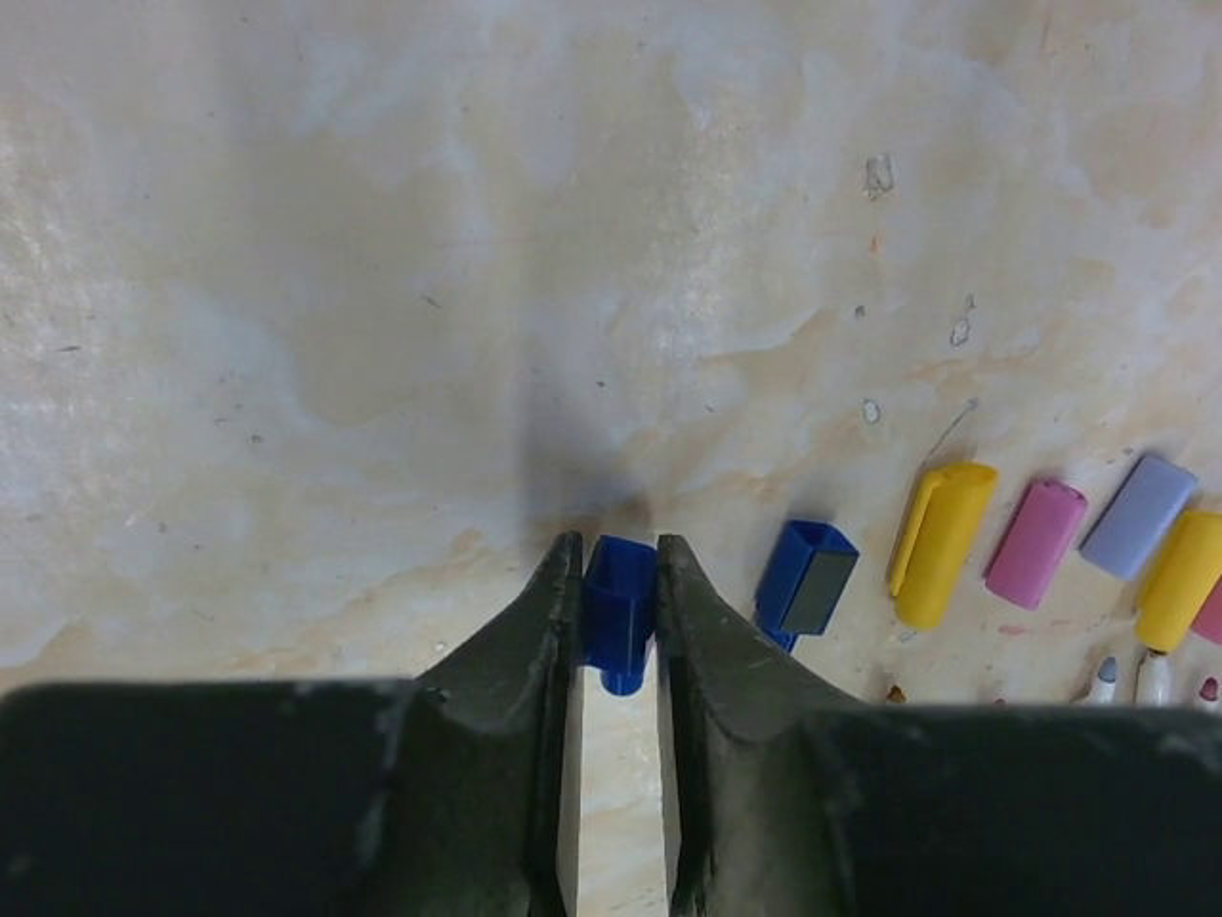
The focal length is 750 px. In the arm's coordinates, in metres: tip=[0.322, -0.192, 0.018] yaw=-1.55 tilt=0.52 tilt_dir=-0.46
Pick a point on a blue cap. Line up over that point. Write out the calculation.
Blue cap: pixel (617, 591)
Where the gripper would land: (618, 541)
Gap right in the picture ~ -0.006 m
Gap up in the picture ~ 0.004 m
Picture right, in the arm's axes = (cos(yaw), sin(yaw)) = (cos(-1.55), sin(-1.55)) = (0.021, -1.000)
Picture up, in the arm's axes = (-sin(yaw), cos(yaw)) = (1.000, 0.021)
Move = gap right * picture right + gap up * picture up = -0.006 * (0.021, -1.000) + 0.004 * (1.000, 0.021) = (0.004, 0.006) m
New position = tip + move = (0.322, -0.192) + (0.004, 0.006) = (0.326, -0.186) m
Distance to move = sqrt(0.004**2 + 0.006**2) = 0.007 m
Lined up already (within 0.02 m)? 0.007 < 0.02, so yes
